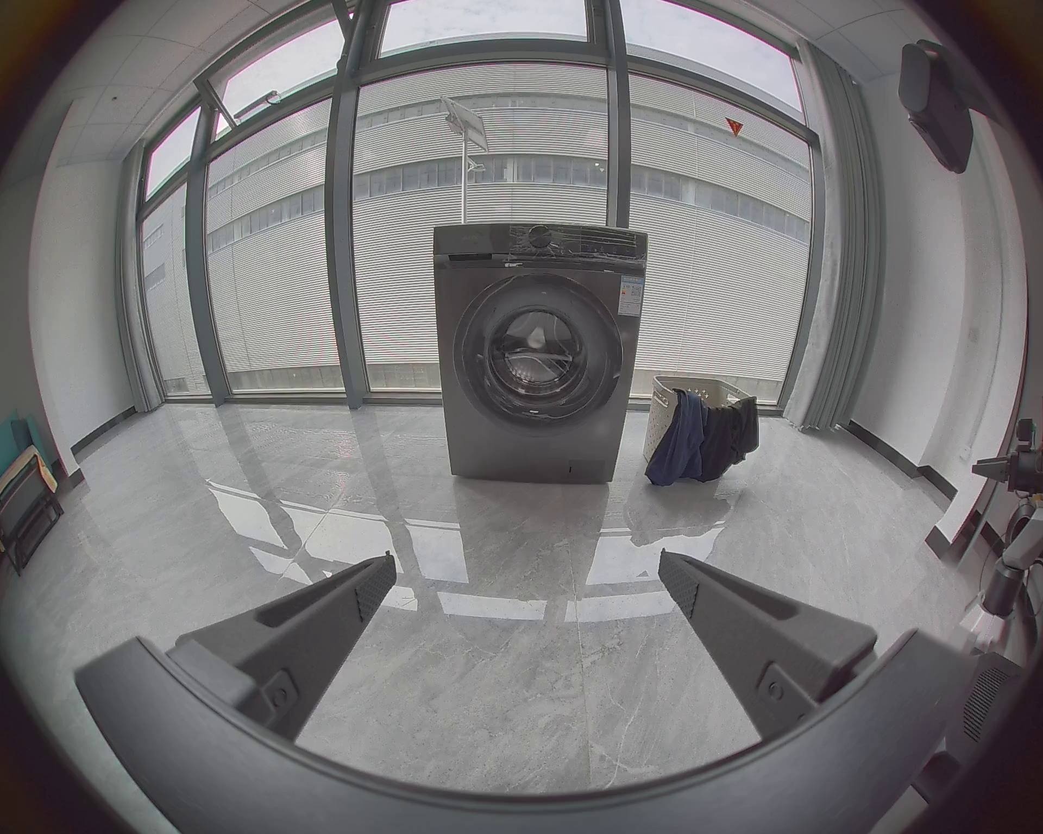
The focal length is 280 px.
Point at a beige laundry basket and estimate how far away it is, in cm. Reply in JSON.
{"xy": [715, 392], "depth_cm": 110.1}
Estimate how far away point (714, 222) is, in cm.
121.4
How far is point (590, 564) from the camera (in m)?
0.697
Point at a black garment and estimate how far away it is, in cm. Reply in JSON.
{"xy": [733, 433], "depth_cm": 87.8}
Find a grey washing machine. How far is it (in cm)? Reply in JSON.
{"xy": [538, 308], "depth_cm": 75.1}
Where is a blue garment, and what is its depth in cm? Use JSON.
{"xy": [679, 456], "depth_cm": 86.6}
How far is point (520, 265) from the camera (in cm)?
69.6
